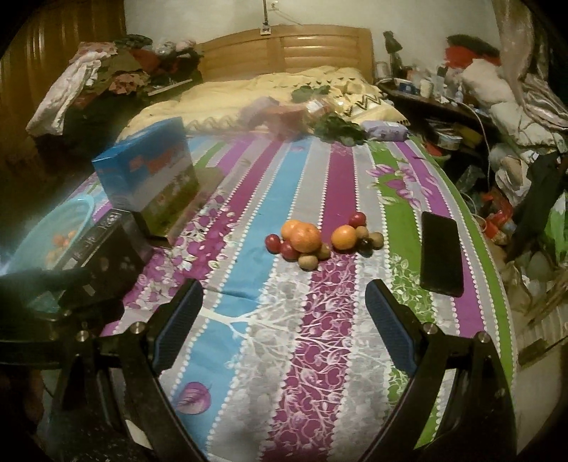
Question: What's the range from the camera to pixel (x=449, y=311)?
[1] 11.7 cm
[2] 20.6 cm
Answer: [2]

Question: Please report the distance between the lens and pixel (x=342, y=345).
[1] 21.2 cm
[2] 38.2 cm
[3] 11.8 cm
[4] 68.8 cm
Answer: [1]

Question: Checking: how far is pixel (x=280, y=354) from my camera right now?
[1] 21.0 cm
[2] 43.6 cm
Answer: [1]

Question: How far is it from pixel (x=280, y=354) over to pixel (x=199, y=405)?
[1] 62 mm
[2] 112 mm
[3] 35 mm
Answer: [2]

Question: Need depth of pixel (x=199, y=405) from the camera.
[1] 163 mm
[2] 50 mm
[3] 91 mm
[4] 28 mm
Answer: [1]

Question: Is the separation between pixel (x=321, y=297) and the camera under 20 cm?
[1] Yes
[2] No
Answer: [2]

